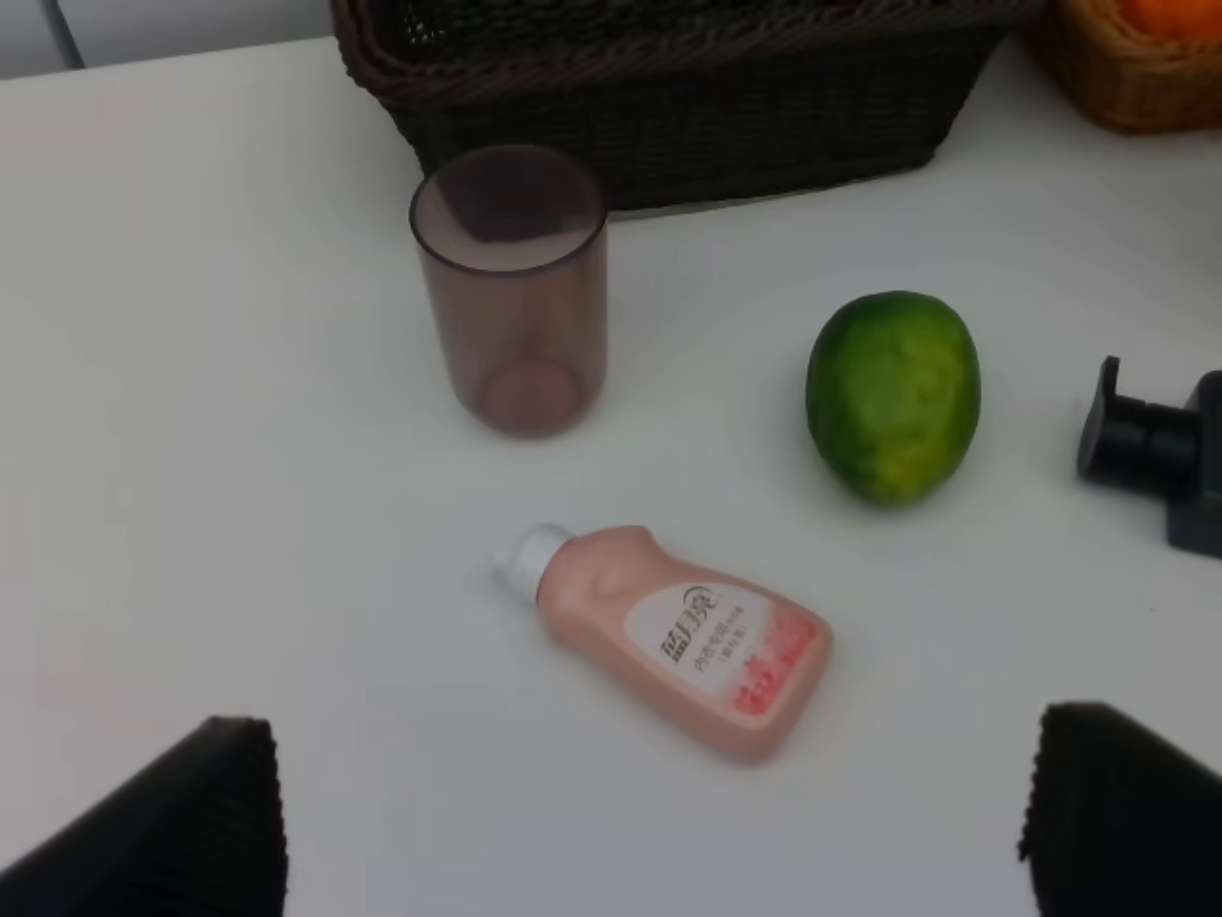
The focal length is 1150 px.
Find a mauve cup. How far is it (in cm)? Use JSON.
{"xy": [510, 287], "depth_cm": 38.8}
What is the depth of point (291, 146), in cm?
57.1
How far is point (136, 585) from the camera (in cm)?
42.6
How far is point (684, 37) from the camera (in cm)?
45.8
